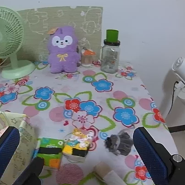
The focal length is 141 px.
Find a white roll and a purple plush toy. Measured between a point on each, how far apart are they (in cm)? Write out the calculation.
White roll: at (113, 181), depth ≈ 22.8 cm
Purple plush toy: at (63, 50), depth ≈ 59.7 cm
Gap across the image ≈ 37.2 cm
Depth gap = 59.7 - 22.8 = 36.9 cm
Distance = sqrt(gap across the image^2 + depth gap^2) = sqrt(37.2^2 + 36.9^2) = 52.4 cm
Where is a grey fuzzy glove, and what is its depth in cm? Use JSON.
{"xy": [119, 142], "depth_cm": 28.4}
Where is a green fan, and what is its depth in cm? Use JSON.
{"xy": [2, 41], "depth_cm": 46.3}
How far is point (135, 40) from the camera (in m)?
0.67
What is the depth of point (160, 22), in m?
0.60
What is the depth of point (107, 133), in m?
0.35
